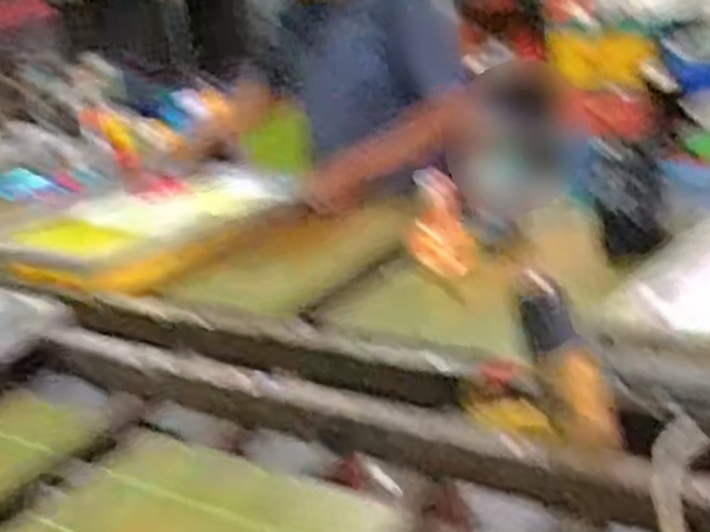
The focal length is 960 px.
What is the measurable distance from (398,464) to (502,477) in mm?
146

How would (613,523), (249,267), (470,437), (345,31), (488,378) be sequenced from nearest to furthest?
1. (613,523)
2. (470,437)
3. (488,378)
4. (249,267)
5. (345,31)

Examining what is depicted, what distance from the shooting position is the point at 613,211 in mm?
1671

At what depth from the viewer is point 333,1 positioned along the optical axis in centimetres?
251.8

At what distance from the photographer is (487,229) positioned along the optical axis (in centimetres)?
176.8

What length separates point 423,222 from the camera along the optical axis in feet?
5.79

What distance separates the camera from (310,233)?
207.4cm

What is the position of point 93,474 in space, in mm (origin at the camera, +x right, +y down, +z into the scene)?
(-343, 274, 1257)

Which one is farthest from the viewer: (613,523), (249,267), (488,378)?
(249,267)

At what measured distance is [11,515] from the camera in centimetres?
119.7

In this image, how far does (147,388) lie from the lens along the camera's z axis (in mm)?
1459

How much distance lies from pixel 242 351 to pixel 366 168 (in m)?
1.02

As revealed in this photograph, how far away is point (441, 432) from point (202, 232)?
1.04m

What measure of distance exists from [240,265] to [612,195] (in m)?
0.78

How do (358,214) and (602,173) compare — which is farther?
(358,214)

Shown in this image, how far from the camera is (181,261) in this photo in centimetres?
195.6

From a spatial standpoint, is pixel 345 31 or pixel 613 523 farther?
pixel 345 31

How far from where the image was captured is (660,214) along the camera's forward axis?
1.74m

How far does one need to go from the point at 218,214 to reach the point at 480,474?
1.13 metres

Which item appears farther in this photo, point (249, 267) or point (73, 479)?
point (249, 267)

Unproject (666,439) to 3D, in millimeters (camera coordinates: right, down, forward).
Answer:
(318, 177, 988)

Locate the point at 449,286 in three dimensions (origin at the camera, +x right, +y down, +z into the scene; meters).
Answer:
(0.170, 0.037, 1.735)

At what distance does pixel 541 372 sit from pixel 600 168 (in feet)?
2.48
